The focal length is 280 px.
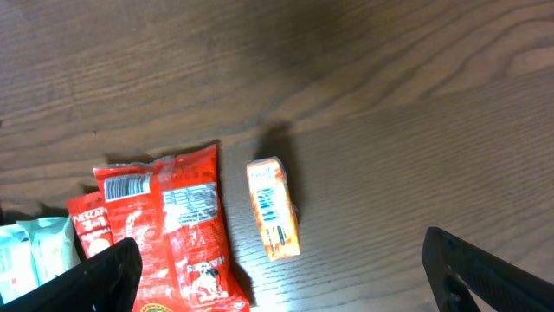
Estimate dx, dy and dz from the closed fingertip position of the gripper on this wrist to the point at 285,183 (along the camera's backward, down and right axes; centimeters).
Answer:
(-11.5, -1.4, 0.8)

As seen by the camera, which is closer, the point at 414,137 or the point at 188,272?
the point at 188,272

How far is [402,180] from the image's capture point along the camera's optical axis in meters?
0.254

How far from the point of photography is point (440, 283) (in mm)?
86

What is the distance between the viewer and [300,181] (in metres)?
0.257

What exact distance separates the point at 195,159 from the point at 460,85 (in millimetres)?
246

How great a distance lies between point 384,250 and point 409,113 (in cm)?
12.6

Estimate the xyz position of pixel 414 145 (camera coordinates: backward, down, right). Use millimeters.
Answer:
(-253, -9, 126)

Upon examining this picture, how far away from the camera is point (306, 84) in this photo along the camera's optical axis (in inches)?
10.06

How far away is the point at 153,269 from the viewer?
0.765ft

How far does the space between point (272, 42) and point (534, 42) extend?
233mm

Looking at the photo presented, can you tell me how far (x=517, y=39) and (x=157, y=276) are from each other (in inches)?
14.75

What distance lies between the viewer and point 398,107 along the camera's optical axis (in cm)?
25.3

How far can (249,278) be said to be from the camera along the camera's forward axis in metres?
0.261

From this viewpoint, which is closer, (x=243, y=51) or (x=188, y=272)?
(x=188, y=272)

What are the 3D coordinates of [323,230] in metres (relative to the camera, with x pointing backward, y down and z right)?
(-0.258, 0.070, 0.045)

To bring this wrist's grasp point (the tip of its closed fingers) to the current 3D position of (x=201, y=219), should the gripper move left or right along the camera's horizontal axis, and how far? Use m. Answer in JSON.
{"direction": "left", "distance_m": 0.061}

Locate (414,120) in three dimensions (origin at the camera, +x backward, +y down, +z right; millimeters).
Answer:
(-253, -31, 126)

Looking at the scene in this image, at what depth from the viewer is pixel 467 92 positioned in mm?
250

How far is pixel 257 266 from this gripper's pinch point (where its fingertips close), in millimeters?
180

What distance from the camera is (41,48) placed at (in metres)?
0.265

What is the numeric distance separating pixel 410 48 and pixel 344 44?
0.060m

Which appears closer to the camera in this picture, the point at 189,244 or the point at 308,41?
the point at 189,244

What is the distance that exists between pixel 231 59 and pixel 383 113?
146mm

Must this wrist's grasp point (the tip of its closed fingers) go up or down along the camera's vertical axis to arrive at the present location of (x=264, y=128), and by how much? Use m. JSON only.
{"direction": "up", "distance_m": 0.059}
